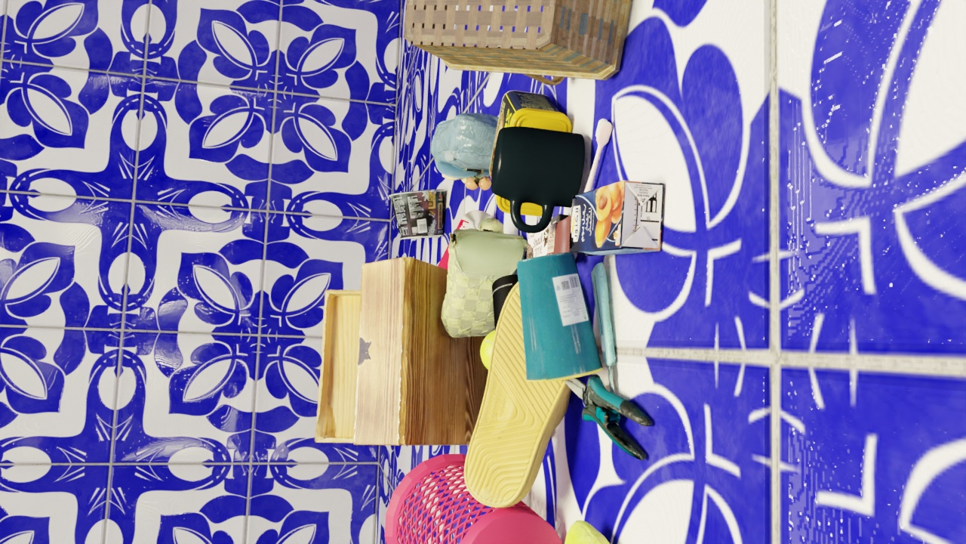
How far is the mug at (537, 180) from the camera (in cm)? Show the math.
Edges: (537, 128), (537, 232)
Real span across the line of sight: about 11.9 cm
Span in the image = 232 - 128 = 104 px
Focal length: about 690 px
Depth = focal length * real span / span in the image = 690 * 11.9 / 104 = 79.0 cm
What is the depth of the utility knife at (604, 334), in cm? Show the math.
Edges: (599, 263), (611, 390)
Real span across the line of sight: about 12.7 cm
Span in the image = sqrt((611 - 599)^2 + (390 - 263)^2) = 128 px
Depth = focal length * real span / span in the image = 690 * 12.7 / 128 = 68.5 cm
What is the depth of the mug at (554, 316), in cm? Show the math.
Edges: (551, 254), (566, 378)
Real span across the line of sight: about 12.6 cm
Span in the image = sqrt((566 - 551)^2 + (378 - 254)^2) = 125 px
Depth = focal length * real span / span in the image = 690 * 12.6 / 125 = 69.6 cm
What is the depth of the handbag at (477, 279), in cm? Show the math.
Edges: (496, 219), (448, 334)
Real span across the line of sight: about 18.7 cm
Span in the image = sqrt((496 - 448)^2 + (334 - 219)^2) = 125 px
Depth = focal length * real span / span in the image = 690 * 18.7 / 125 = 103.2 cm
